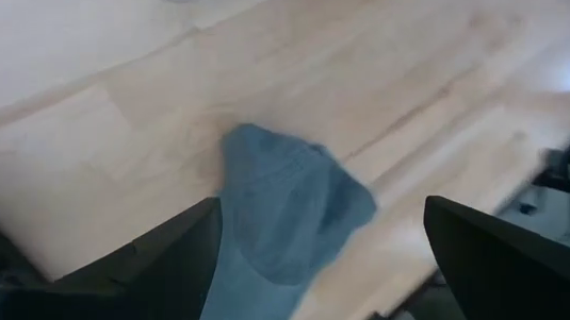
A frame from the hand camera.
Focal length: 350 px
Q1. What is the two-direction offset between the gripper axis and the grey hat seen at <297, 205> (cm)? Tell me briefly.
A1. You'd move 0.1 cm to the left and 9.7 cm down.

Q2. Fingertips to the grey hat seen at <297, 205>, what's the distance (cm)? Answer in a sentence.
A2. The gap between the jaw tips and the grey hat seen at <297, 205> is about 19.7 cm.

